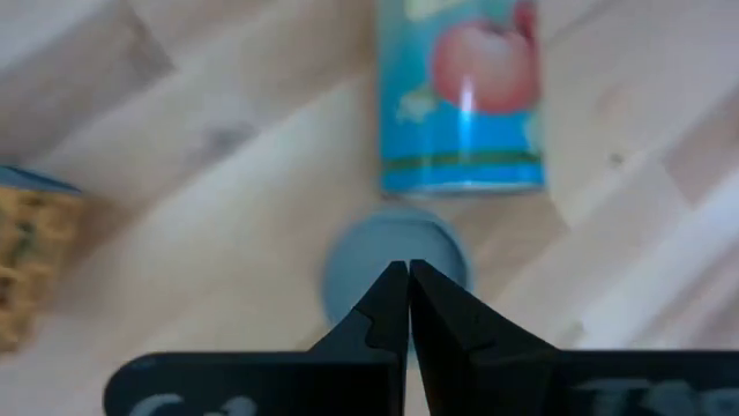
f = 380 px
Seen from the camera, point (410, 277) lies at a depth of 9cm.
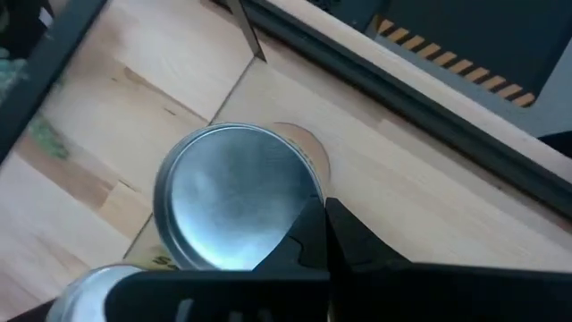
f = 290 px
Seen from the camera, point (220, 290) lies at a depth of 4cm.
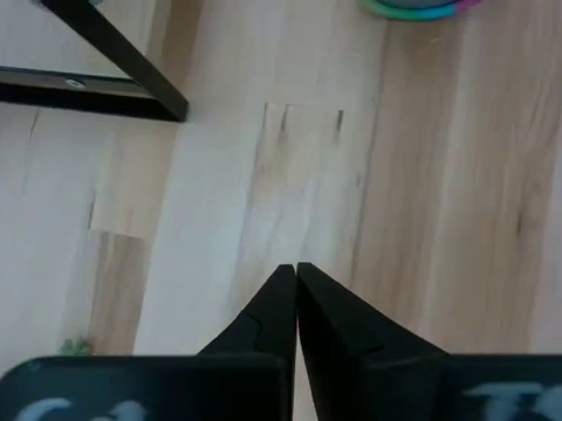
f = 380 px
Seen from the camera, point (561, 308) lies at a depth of 16cm.
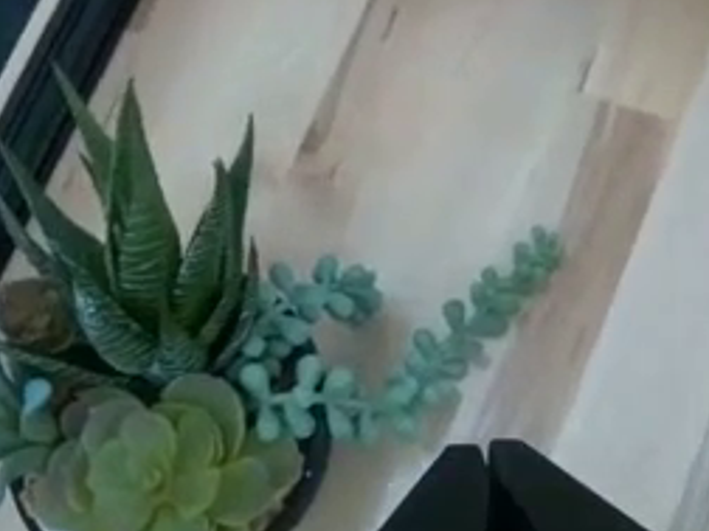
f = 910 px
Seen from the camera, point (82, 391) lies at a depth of 26cm.
